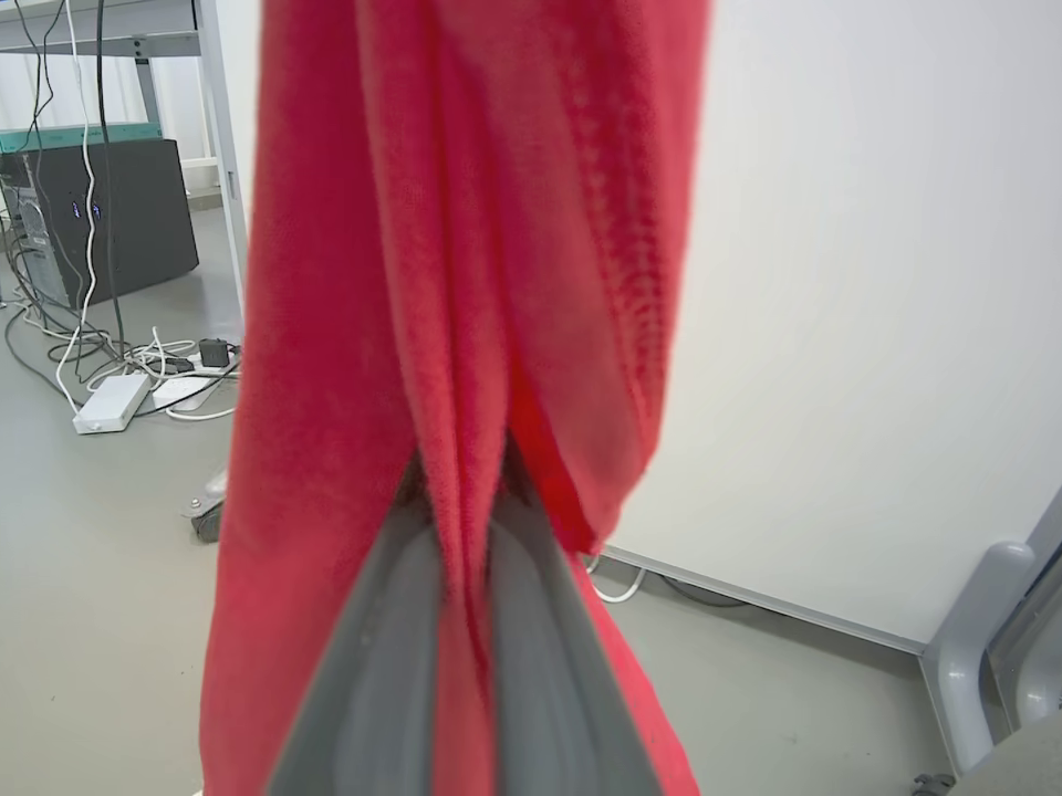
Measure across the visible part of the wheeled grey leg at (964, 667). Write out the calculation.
Real size ≈ 20.8 cm
Edges: (946, 749), (991, 547)
Apparent size = √((991 − 946)² + (749 − 547)²) = 207 px
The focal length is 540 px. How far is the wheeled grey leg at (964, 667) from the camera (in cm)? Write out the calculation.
Depth = focal length × real size / apparent size = 540 × 20.8 / 207 = 54.3 cm
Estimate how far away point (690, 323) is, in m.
0.554
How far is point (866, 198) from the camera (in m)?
0.446
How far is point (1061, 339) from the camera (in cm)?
42.5
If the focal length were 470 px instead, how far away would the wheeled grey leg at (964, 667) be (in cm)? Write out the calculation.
Depth = focal length × real size / apparent size = 470 × 20.8 / 207 = 47.2 cm
